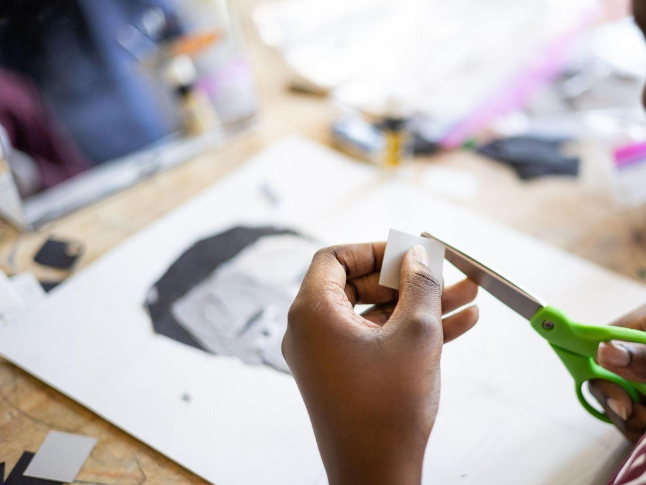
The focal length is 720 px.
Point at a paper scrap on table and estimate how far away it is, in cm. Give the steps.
Location: (61, 457)
Edges: (25, 476), (96, 438)
Size in pixels = √((96 - 25)² + (476 - 438)²) = 81 px
Actual size ≈ 5.5 cm
Distance from the camera = focal length · actual size / size in pixels = 720 · 5.5 / 81 = 48.9 cm
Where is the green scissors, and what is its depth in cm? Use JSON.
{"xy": [573, 336], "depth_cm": 48.0}
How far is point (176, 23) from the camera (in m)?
0.699
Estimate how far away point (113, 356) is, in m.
0.550
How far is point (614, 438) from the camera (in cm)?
52.5
